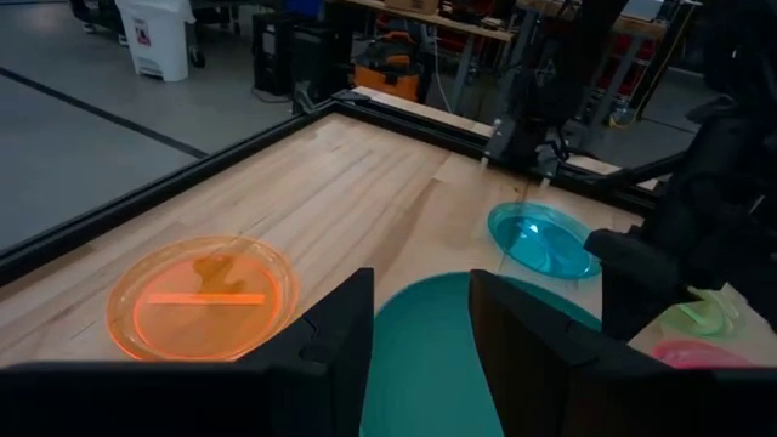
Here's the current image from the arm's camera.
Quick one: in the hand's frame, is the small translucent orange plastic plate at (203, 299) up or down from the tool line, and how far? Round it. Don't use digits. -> Down fourteen centimetres
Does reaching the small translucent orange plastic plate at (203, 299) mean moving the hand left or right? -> Left
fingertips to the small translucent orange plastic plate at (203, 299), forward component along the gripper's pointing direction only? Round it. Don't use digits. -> Twenty-two centimetres
